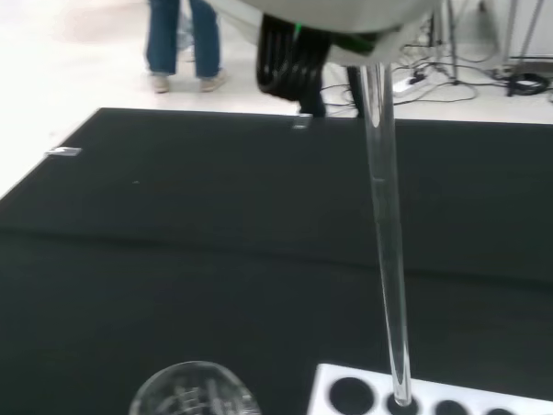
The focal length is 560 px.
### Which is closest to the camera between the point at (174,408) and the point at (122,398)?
The point at (174,408)

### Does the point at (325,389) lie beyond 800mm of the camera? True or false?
False

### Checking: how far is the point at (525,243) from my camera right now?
~589mm

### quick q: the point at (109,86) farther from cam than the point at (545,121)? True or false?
True

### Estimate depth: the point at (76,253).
~622mm

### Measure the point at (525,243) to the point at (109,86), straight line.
~2598mm

